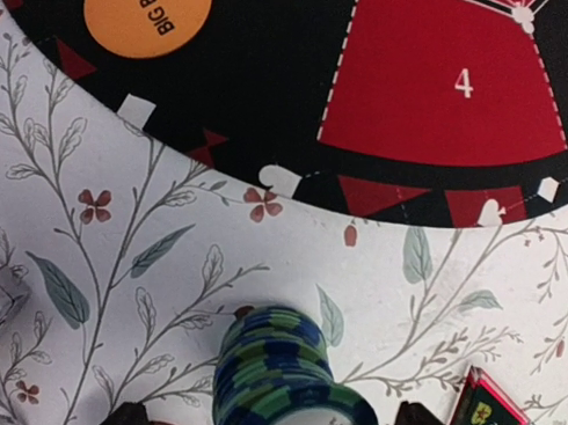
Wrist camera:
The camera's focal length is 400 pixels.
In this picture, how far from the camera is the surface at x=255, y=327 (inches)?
5.1 in
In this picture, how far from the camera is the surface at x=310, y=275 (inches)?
5.8 in
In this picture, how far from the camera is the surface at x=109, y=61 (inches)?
5.1 in
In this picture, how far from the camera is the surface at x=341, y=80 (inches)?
5.7 in
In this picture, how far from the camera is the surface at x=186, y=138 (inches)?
5.3 in
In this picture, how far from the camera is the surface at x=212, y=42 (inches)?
5.3 in
